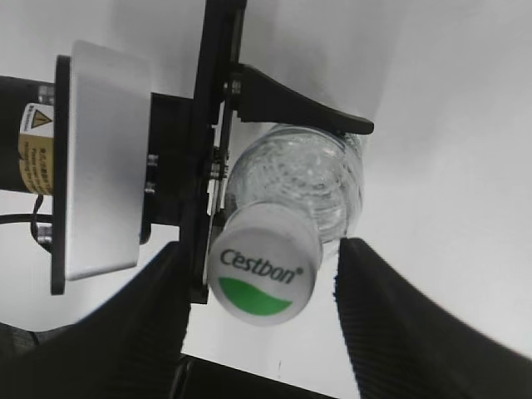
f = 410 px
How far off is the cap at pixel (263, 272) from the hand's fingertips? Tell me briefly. Measured from the fingertips, the cap at pixel (263, 272) is 1 centimetre away.
